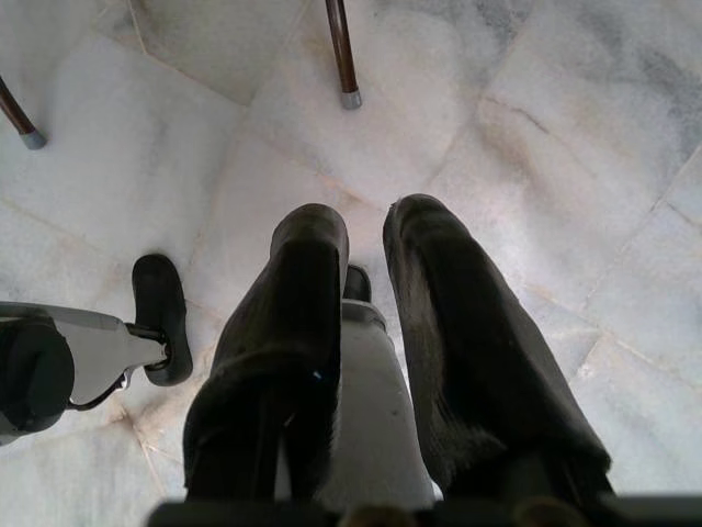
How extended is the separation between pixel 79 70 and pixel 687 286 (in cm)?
94.2

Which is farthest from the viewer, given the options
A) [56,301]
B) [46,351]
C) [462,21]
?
[56,301]

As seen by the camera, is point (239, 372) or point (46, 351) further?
point (46, 351)

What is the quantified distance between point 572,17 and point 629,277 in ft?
1.237

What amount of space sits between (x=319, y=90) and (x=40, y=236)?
481 millimetres

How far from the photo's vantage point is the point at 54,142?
25.99 inches

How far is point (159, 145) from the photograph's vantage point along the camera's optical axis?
2.138ft

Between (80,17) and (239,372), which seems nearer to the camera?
(239,372)

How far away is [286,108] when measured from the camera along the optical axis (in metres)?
0.638

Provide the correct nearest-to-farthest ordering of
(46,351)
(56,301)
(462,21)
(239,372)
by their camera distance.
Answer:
(239,372)
(46,351)
(462,21)
(56,301)

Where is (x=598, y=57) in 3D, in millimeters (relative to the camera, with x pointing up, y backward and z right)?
(282, -614, 348)

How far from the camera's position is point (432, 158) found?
2.085 ft

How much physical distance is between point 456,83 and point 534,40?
0.123 metres

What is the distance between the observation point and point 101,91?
2.135 ft

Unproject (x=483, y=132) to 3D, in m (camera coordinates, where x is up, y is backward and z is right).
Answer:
(0.181, -0.629, 0.190)

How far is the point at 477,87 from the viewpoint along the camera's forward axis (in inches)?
24.56

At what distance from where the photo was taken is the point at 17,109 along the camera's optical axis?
23.90 inches

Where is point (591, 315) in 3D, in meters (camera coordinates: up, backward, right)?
(-0.084, -0.647, 0.356)

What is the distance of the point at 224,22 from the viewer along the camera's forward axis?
63.3cm

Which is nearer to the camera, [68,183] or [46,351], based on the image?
[46,351]

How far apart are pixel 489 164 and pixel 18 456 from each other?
0.872 meters

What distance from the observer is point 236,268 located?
661 mm

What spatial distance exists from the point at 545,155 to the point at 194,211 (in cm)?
51.7
